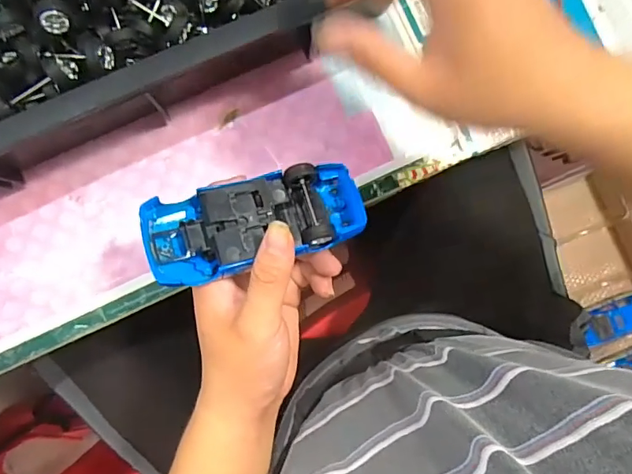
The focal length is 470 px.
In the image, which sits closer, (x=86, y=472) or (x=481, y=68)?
(x=481, y=68)

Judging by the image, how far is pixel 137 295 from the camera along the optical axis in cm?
37.9

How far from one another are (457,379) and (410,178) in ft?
0.57

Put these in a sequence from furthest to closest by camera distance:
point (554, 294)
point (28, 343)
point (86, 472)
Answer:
point (86, 472) → point (554, 294) → point (28, 343)

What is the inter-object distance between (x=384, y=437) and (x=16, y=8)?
342 mm

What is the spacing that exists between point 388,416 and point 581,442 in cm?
11.7

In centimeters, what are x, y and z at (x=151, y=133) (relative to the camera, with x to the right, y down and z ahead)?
(-13.8, -8.7, 39.8)

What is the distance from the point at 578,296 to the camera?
28.50 inches

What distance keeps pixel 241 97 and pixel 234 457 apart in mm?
274

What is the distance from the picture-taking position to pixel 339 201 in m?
0.32

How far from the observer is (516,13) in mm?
207

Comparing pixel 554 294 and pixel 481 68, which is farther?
pixel 554 294

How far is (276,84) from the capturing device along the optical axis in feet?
1.32

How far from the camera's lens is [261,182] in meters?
0.29

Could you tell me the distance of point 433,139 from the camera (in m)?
0.40

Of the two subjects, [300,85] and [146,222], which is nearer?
[146,222]

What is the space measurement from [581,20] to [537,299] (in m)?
0.27

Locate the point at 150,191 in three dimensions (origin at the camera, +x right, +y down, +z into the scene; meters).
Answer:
(-0.133, -0.036, 0.379)

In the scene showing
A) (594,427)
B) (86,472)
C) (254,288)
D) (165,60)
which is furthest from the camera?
(86,472)

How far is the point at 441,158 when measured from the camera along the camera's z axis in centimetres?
40.0

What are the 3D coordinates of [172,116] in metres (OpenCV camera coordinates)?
(-0.118, -0.098, 0.388)

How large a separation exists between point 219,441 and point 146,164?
0.22 m

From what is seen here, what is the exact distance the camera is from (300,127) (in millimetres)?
395
